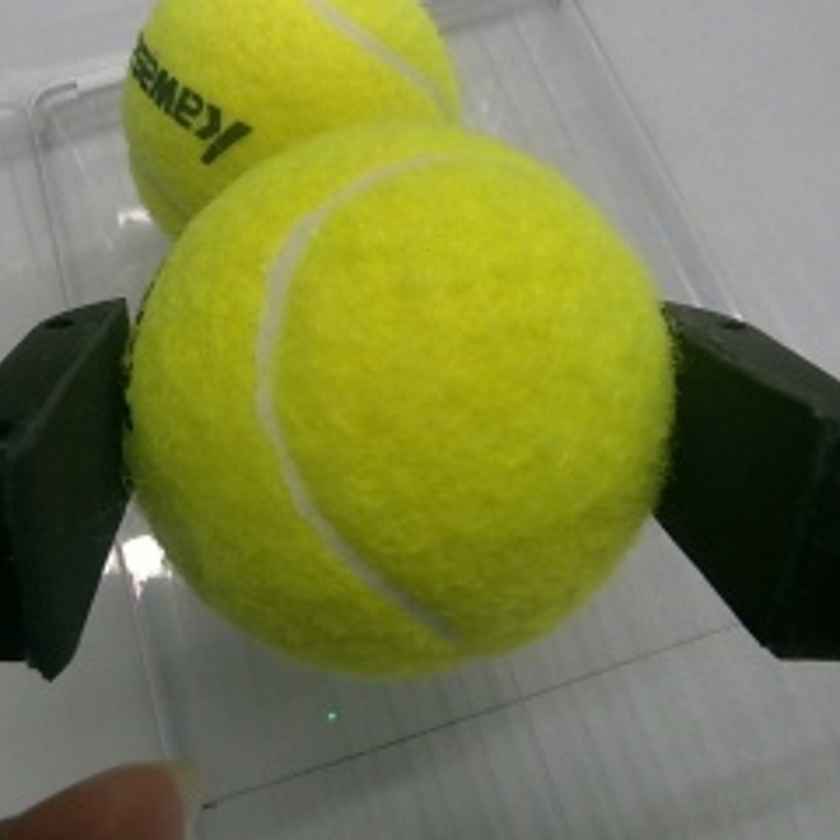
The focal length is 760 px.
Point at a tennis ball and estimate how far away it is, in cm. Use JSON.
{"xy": [400, 397], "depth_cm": 7.9}
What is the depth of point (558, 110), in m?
0.197
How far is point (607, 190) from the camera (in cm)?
18.8
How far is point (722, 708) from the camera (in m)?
0.149
